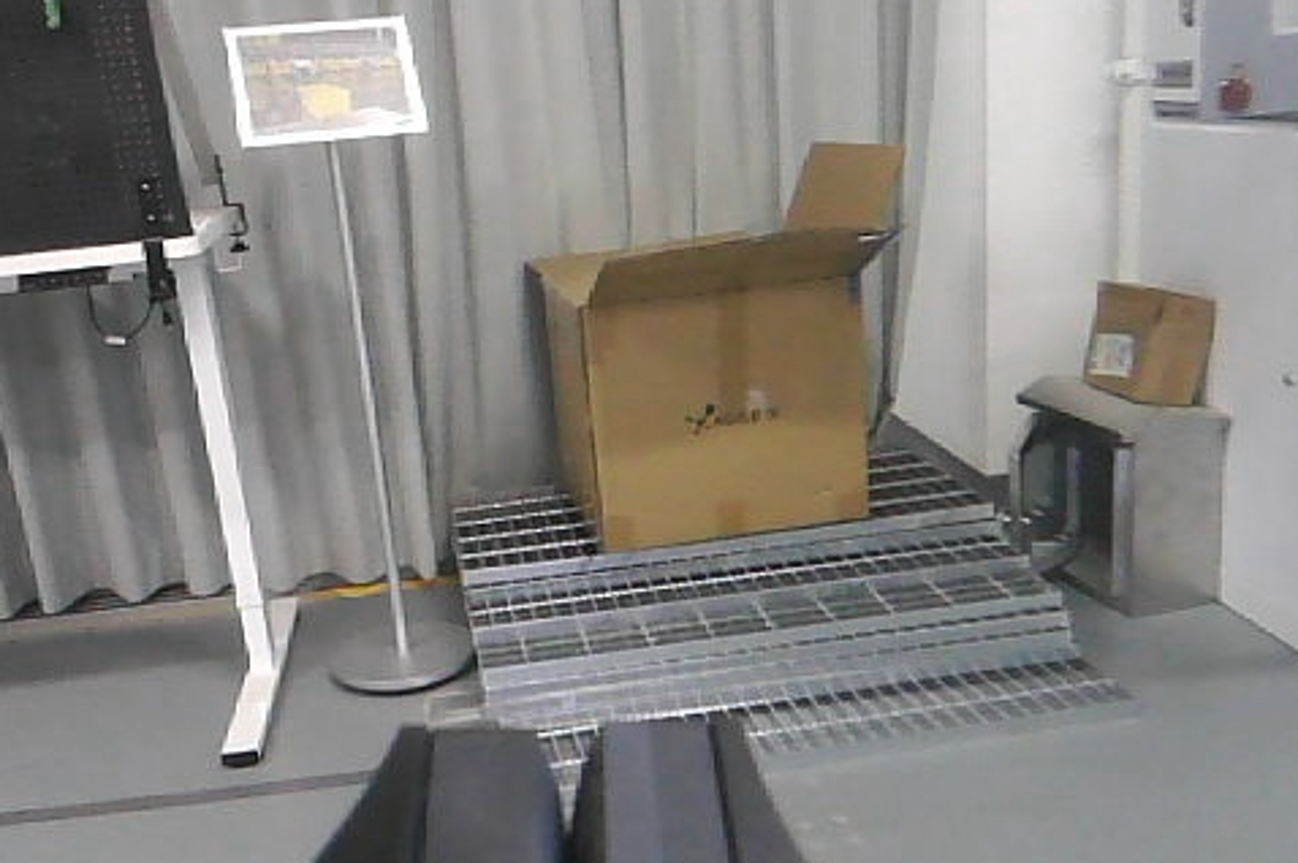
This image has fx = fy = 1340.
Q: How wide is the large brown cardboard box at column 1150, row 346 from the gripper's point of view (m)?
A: approx. 0.20 m
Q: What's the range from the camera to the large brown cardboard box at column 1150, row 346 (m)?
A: approx. 2.38 m
